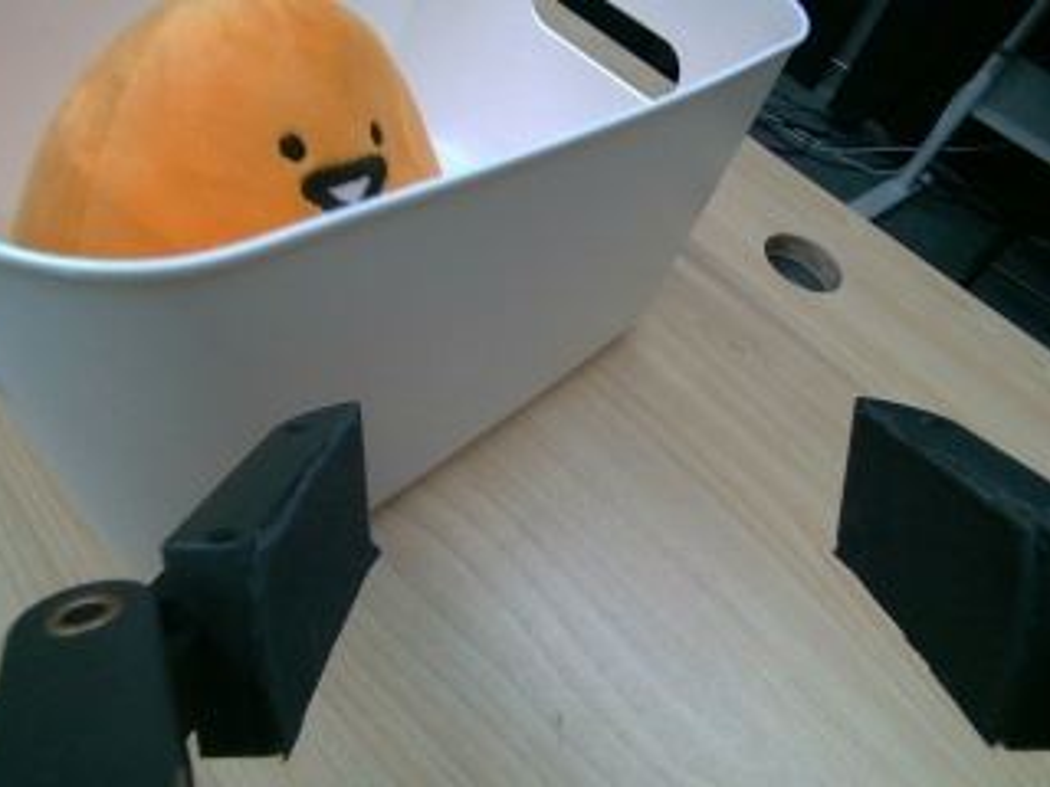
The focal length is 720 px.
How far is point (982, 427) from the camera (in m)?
0.362
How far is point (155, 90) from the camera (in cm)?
14.8
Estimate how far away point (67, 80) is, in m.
0.238
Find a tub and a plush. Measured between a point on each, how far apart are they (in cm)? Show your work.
Tub: pixel (424, 296), depth ≈ 15.8 cm
Plush: pixel (221, 122), depth ≈ 15.0 cm
Offset across the image ≈ 5.5 cm
Depth offset = 15.8 - 15.0 = 0.8 cm
Distance = sqrt(offset across the image^2 + depth offset^2) = sqrt(5.5^2 + 0.8^2) = 5.6 cm
